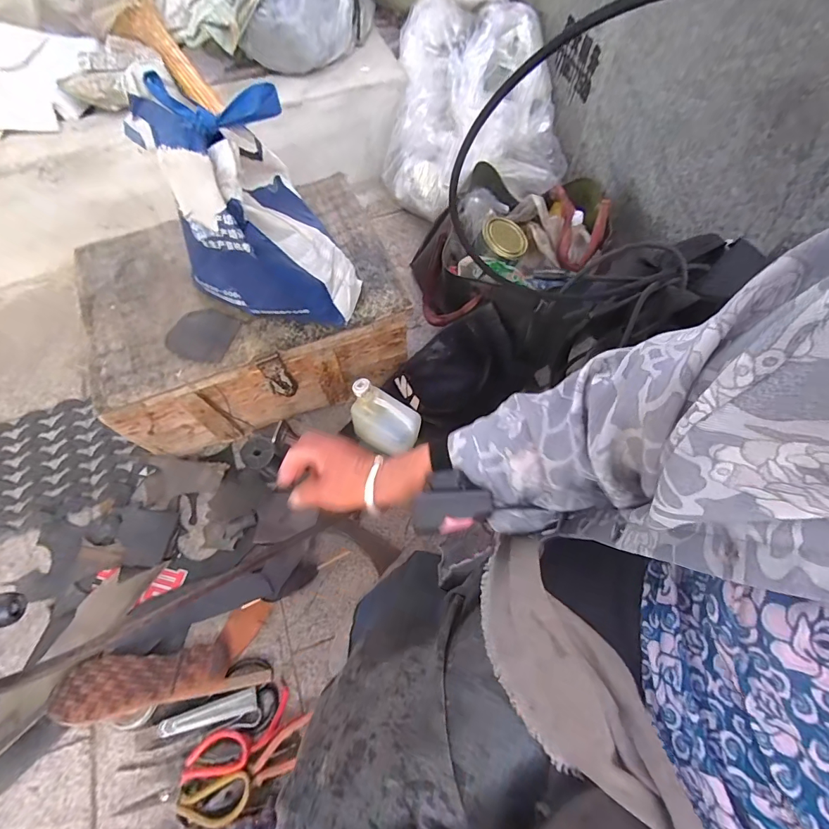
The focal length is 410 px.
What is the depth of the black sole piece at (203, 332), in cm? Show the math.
Opposite edges: (166, 335), (236, 335)
True size ≈ 11.0 cm
Size in the image = 236 − 166 = 70 px
Depth = focal length × true size / size in the image = 410 × 11.0 / 70 = 64.4 cm
